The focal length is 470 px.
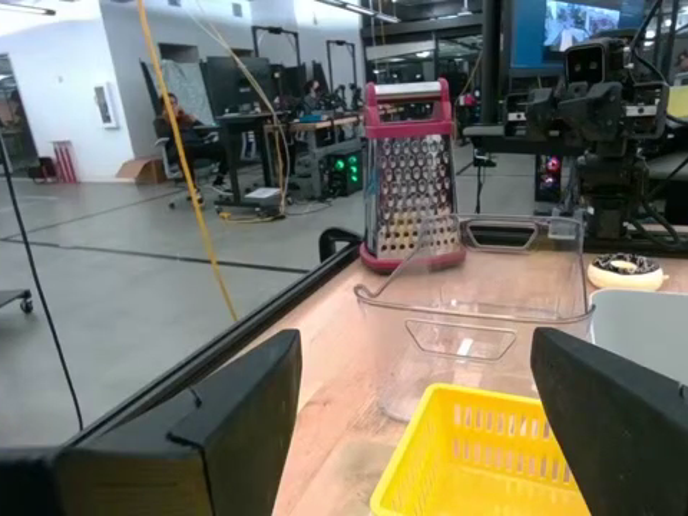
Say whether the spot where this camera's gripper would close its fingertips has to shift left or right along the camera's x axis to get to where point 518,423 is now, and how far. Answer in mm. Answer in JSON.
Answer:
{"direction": "right", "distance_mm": 96}

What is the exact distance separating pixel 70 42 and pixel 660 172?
6.907m

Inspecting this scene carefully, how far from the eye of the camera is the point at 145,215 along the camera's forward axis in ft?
16.804

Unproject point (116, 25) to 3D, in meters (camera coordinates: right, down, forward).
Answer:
(-2.793, -2.872, 5.885)

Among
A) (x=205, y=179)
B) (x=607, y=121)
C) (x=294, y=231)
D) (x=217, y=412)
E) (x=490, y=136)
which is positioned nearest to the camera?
(x=217, y=412)

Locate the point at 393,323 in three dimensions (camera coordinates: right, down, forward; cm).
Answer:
(3.6, 4.7, 33.6)

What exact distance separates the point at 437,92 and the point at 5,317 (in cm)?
311.4

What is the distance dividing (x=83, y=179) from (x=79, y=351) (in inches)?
201.22

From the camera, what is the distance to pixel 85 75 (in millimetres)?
6038

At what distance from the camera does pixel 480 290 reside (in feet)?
1.928

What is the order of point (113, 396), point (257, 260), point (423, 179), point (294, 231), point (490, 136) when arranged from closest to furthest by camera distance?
point (423, 179)
point (490, 136)
point (113, 396)
point (257, 260)
point (294, 231)

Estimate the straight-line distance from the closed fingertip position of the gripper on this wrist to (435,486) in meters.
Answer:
0.229

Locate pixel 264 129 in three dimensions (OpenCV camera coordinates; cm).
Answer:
(-78.3, -127.3, 467.8)

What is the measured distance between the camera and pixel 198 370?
0.449 metres

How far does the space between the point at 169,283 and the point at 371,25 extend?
367.2 cm

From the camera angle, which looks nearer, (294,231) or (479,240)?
(479,240)

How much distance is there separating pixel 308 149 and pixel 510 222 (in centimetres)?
437.1

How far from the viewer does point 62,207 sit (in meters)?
5.458

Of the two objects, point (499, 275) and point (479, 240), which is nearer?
point (499, 275)

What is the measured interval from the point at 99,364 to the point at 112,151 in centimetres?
495.9

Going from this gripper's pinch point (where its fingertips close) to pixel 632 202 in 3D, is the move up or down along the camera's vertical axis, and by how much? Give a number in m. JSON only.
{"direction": "up", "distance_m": 0.100}

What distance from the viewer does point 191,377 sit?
1.445 ft

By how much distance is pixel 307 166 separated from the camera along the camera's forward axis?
16.554ft

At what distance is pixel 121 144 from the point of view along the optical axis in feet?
20.652

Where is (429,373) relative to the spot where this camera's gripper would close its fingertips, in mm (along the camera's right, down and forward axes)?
(47, 65, 232)

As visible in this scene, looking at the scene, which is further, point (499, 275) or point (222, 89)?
point (222, 89)

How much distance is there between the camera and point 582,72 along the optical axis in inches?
20.42
